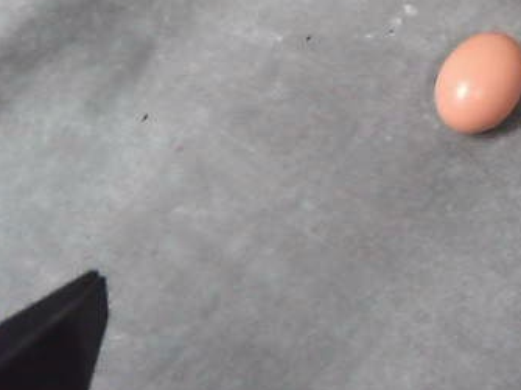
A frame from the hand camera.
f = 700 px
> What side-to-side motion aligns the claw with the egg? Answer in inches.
Right 3.2 inches.
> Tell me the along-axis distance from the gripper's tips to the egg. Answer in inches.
9.3 inches.
